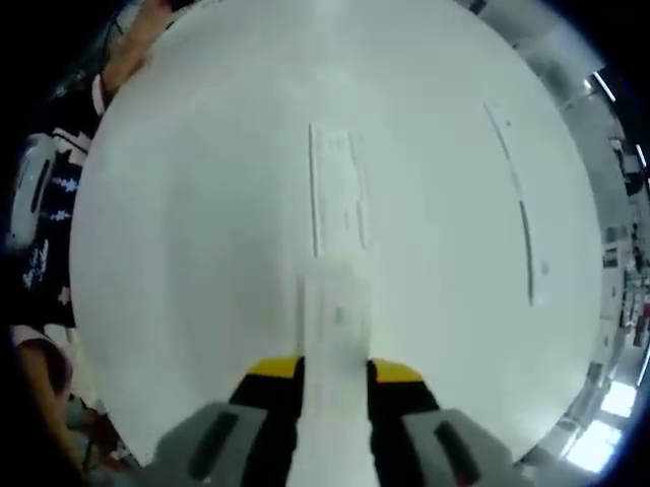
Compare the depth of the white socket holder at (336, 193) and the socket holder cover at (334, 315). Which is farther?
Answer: the white socket holder
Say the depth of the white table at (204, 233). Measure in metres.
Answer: approx. 0.131 metres
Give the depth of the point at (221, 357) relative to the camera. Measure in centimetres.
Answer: approx. 12.8 centimetres
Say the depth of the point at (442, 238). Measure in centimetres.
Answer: approx. 15.2 centimetres
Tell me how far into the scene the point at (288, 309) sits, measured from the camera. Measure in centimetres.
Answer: approx. 13.6 centimetres
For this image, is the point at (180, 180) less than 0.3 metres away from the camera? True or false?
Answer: true
